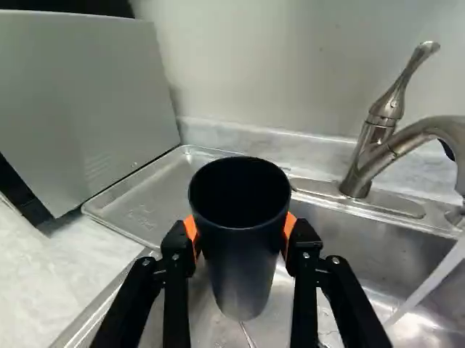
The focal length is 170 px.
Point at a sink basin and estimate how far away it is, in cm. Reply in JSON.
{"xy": [391, 257], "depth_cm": 35.0}
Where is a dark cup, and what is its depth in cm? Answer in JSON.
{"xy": [240, 195], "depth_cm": 18.9}
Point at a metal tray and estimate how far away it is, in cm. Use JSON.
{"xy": [141, 206], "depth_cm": 37.2}
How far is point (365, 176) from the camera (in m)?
0.32
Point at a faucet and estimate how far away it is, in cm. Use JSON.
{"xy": [380, 146], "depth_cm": 27.4}
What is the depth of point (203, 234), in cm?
12.7
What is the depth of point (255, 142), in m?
0.49
